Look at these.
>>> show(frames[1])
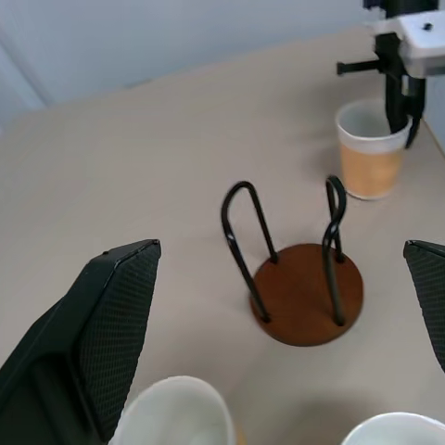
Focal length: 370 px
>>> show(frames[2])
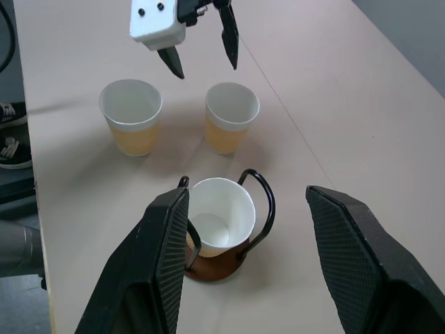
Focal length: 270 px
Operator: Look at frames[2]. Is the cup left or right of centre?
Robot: left
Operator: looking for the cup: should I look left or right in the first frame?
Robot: right
